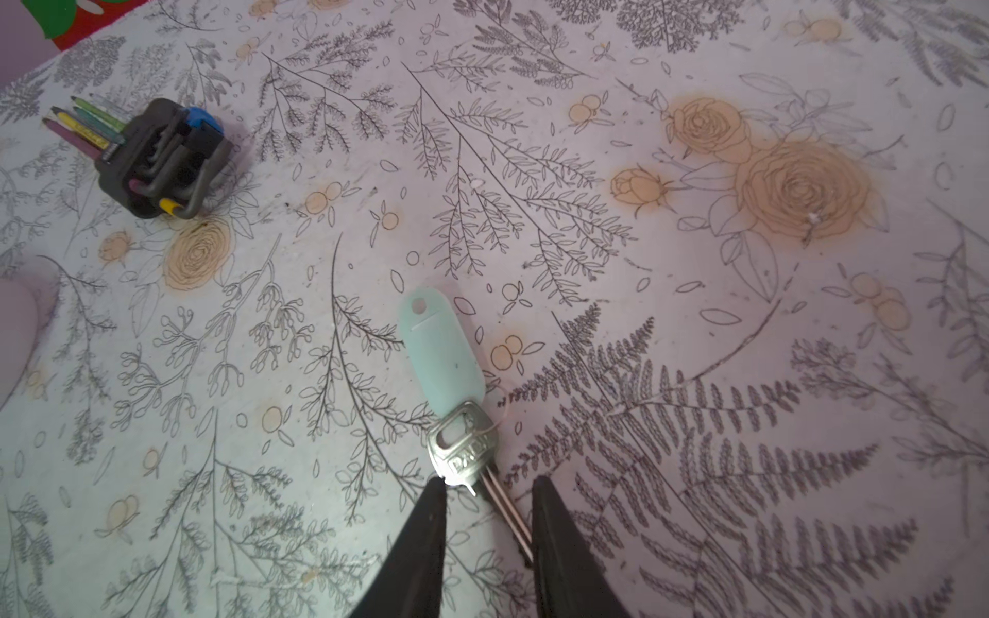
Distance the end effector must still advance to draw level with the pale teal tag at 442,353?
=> 39 millimeters
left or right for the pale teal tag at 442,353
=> Left
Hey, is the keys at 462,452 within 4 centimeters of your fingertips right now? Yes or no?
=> Yes
